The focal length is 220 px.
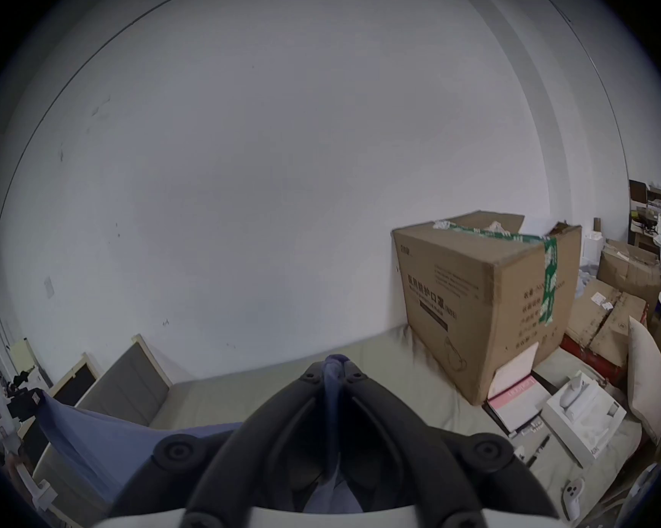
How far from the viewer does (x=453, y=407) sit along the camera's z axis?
20.57 inches

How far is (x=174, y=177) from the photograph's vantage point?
2.519 ft

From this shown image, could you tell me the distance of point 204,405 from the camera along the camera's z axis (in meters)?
0.785

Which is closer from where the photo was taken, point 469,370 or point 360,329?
point 469,370

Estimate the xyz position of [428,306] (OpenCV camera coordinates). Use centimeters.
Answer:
(37.6, 16.0, 76.4)

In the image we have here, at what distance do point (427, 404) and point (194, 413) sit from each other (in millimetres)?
1029

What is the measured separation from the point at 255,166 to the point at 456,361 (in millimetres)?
1061

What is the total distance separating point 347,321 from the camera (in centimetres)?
102.5

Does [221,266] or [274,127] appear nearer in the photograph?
[274,127]

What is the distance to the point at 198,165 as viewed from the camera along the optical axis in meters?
0.773

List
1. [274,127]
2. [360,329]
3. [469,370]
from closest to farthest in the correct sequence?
1. [469,370]
2. [274,127]
3. [360,329]

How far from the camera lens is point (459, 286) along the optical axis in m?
0.528

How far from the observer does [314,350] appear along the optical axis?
1.039m

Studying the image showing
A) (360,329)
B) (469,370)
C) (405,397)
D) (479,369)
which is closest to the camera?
(479,369)

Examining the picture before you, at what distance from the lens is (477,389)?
18.98 inches

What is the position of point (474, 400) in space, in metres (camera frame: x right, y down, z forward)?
(0.461, 0.427, 0.494)

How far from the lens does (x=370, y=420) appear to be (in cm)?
6.2

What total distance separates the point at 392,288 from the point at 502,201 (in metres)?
0.838

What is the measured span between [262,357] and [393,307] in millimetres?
726

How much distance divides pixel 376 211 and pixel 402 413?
91.8 centimetres

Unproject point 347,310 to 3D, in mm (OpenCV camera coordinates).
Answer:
(83, 220, 1013)

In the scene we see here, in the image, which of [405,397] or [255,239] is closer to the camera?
[405,397]

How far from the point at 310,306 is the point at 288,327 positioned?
0.154 m
